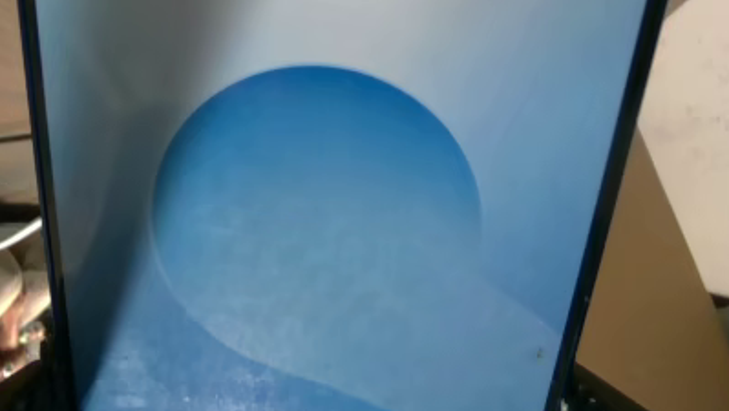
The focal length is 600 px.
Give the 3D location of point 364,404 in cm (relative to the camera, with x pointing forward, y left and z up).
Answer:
(8.9, 0.0, -2.9)

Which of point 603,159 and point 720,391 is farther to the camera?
point 720,391

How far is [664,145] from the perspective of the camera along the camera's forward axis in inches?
33.92

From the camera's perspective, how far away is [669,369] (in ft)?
2.890

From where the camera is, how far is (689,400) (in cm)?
87.4

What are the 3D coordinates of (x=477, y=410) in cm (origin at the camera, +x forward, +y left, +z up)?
(9.0, -1.6, -3.0)

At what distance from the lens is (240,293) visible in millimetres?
82

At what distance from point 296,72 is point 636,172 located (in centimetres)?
93.5

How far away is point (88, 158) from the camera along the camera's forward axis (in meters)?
0.074

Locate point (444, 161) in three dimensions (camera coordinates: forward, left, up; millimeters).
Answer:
(75, -10, 6)

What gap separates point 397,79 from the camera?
7.1 centimetres

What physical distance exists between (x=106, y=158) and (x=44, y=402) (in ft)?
0.124

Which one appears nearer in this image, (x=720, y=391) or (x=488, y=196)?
(x=488, y=196)

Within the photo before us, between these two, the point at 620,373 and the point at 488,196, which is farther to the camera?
the point at 620,373

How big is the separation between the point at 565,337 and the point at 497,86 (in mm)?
37

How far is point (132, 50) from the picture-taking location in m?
0.069

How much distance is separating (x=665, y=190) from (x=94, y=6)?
0.961 m

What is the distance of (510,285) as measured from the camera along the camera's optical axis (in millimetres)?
82

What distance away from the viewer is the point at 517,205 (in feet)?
0.255

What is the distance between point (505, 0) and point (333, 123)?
0.079 feet

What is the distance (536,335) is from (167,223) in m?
0.053
